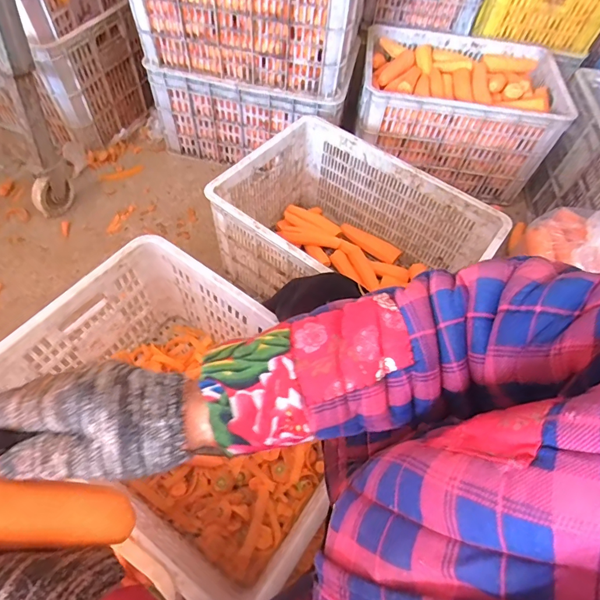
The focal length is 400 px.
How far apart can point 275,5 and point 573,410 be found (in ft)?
3.162

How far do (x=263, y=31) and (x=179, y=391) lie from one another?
90.9 centimetres

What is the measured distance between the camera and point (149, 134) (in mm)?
1276

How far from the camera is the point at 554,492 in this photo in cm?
15.3

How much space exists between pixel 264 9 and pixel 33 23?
1.738 ft

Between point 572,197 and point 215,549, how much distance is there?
113.7cm

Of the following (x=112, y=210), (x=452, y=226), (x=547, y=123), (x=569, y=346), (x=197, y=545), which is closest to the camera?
(x=569, y=346)

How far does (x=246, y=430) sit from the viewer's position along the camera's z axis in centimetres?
25.9

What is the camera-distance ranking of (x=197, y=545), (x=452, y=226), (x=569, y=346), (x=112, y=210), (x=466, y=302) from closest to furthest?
(x=569, y=346)
(x=466, y=302)
(x=197, y=545)
(x=452, y=226)
(x=112, y=210)

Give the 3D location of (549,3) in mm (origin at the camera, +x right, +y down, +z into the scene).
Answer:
(683, -812, 1108)

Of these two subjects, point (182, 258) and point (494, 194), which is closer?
point (182, 258)

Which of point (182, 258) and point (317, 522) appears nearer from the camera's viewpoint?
point (317, 522)

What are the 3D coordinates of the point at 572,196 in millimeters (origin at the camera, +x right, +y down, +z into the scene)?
(695, -264, 1032)

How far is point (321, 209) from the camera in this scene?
1.130 m

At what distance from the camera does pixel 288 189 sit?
1.063 m

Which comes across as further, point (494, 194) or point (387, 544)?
point (494, 194)

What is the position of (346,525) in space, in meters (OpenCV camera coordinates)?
(0.028, 0.136, 0.244)

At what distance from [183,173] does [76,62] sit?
36.4 centimetres

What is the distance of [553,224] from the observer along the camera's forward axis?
0.795 metres

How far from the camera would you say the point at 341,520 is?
252 millimetres

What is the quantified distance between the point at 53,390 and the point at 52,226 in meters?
1.024

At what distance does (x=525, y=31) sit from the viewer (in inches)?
46.72

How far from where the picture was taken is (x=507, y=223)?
2.584 feet
